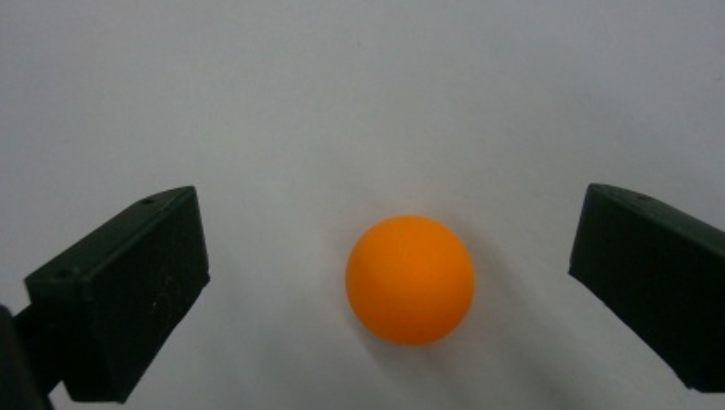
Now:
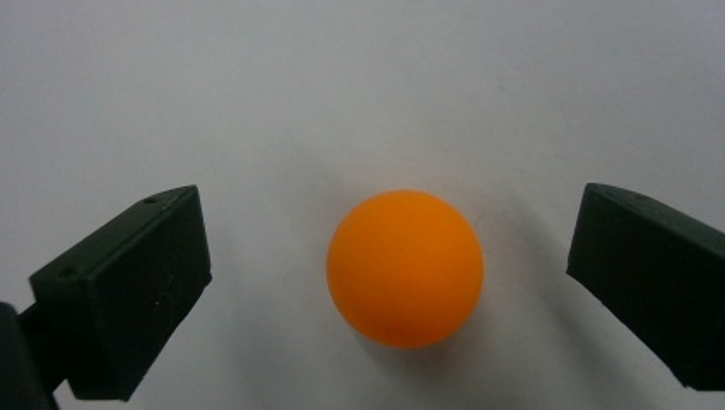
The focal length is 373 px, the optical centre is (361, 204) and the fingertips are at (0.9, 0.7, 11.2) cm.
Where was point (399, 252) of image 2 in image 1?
[406, 263]
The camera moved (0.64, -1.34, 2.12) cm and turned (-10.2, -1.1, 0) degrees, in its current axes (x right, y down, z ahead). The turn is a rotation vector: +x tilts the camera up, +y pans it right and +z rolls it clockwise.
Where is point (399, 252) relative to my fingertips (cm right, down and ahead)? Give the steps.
In image 1: (406, 263)
Lens distortion: small
Without the rotation = (406, 263) rotated by (10.2, 1.1, 0) degrees = (413, 196)
Parallax in y = 196 - 252 = -56 px
Pixels from centre = 196 - 204 = -8 px
Depth = (focal length * move down - pixels from centre * move ahead) / parallax = (373 * (-1.34) - (-8) * 2.12) / (-56) = (-499.82 - (-16.96)) / (-56) = -482.86 / (-56) = 8.6 cm
Right of the camera = (x - centre x) * depth / focal length = (399 - 361) * 8.6 / 373 = 0.9 cm
Down from the camera = (y - centre y) * depth / focal length = (252 - 204) * 8.6 / 373 = 1.1 cm
From the fingertips = (right, down, depth) - fingertips = (0.9, 1.1, 8.6) - (0.9, 0.7, 11.2) = (0.0, 0.4, -2.6) cm
Is that point where the fingertips would close? maybe
